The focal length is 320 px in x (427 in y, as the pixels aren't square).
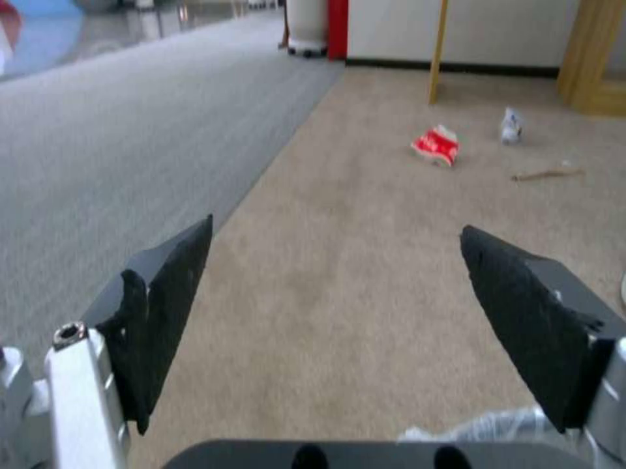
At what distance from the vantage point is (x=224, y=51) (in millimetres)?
2774

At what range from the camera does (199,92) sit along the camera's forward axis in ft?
6.123

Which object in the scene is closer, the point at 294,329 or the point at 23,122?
the point at 294,329

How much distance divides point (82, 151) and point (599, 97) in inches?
87.02

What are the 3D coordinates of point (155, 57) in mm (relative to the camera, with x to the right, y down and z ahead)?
(-1321, -1128, 2662)

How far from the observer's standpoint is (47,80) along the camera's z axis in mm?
2161

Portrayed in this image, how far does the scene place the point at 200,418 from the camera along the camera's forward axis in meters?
0.499

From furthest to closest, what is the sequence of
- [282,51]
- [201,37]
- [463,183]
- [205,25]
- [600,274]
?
[205,25] → [201,37] → [282,51] → [463,183] → [600,274]

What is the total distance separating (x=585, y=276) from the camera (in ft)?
2.275

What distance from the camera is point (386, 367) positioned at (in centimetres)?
55.3

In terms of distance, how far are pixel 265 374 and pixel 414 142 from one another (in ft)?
2.848

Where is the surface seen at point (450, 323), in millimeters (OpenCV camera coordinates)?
(269, 128, 616)

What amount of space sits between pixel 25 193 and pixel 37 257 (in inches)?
14.90

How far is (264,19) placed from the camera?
4.305 meters

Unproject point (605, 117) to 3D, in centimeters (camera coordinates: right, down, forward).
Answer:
(128.8, -38.9, 138.2)

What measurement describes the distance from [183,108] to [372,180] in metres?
1.122

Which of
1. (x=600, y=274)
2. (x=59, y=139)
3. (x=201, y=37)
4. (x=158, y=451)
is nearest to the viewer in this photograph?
(x=158, y=451)

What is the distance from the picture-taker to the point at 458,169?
42.04 inches

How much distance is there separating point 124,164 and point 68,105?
3.094ft

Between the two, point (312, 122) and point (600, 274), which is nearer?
point (600, 274)

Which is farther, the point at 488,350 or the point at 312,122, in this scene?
the point at 312,122

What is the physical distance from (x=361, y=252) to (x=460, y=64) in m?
1.718

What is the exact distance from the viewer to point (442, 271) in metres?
0.718
